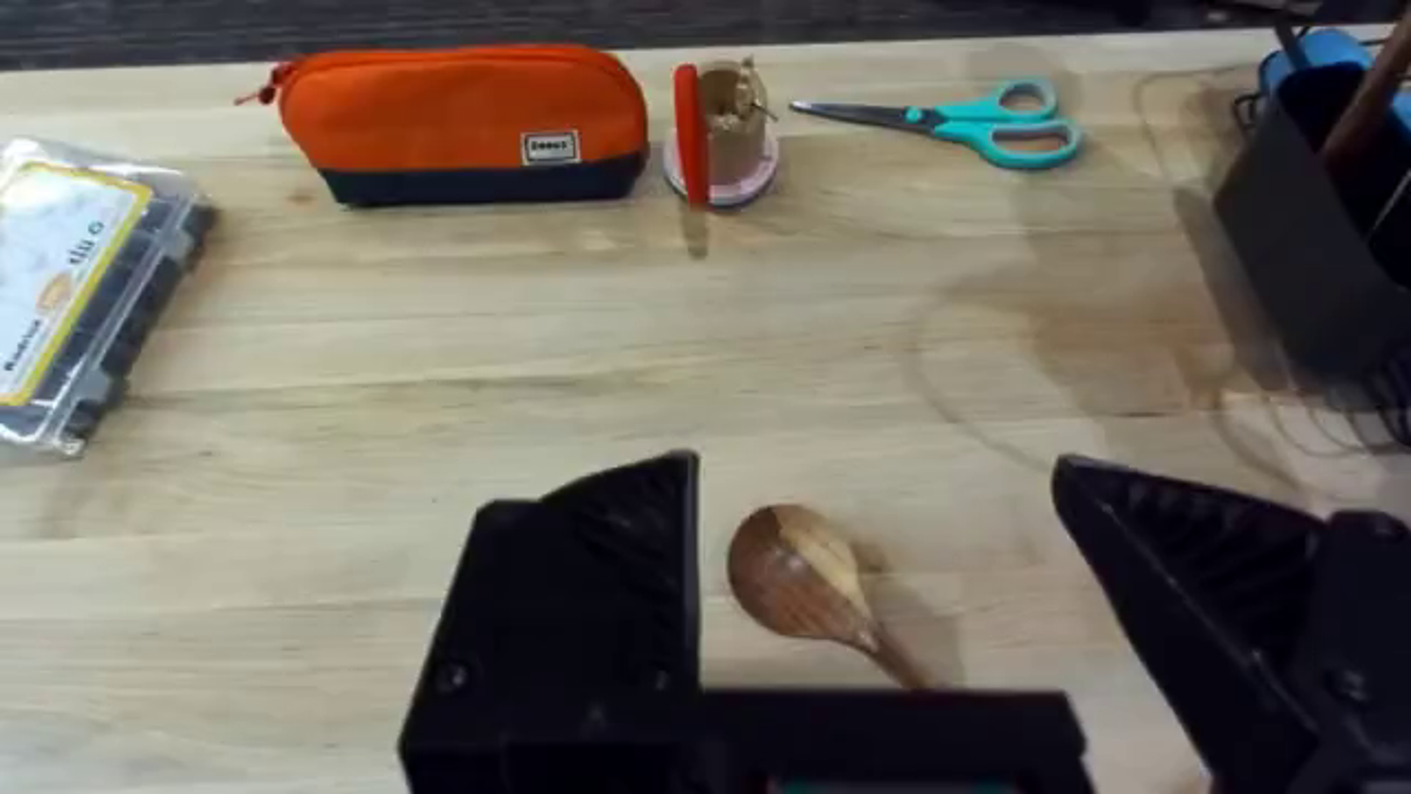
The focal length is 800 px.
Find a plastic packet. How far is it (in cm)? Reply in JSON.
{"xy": [104, 219], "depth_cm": 51.3}
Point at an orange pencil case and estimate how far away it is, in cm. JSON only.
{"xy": [468, 124], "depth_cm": 50.8}
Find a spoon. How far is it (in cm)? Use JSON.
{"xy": [796, 585], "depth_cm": 46.4}
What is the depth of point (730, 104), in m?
0.523
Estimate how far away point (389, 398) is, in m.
0.511
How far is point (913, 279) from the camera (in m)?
0.546
